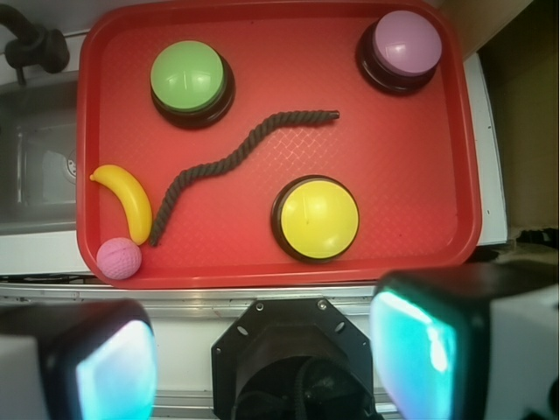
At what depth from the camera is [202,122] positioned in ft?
0.959

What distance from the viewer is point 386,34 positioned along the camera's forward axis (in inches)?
10.71

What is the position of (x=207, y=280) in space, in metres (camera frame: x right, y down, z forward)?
(-0.056, 0.064, 0.279)

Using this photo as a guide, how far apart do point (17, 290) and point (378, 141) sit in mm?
416

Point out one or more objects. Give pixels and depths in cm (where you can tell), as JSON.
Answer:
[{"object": "dark green rope", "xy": [232, 162]}, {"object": "red tray", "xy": [420, 176], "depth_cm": 30.2}, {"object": "yellow banana", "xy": [128, 200], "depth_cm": 27.3}, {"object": "yellow-topped button", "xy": [317, 219], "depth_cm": 25.8}, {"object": "pink ball", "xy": [119, 259], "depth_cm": 26.3}, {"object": "pink-topped button", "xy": [404, 45], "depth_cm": 27.0}]

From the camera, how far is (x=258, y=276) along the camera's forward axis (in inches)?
11.02

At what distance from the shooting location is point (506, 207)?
1.006 ft

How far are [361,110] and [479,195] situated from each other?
15.3cm

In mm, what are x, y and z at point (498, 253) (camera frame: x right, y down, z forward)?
(257, 43, 301)

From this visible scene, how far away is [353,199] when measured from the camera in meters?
0.266

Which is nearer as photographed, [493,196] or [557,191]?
[557,191]

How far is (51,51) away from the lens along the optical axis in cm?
28.0

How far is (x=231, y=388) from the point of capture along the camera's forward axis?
258 mm

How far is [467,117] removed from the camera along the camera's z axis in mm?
294

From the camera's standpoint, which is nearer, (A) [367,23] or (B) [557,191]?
(B) [557,191]

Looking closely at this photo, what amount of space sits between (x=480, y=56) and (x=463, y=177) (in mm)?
160

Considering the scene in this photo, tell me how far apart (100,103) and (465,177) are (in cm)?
39.7
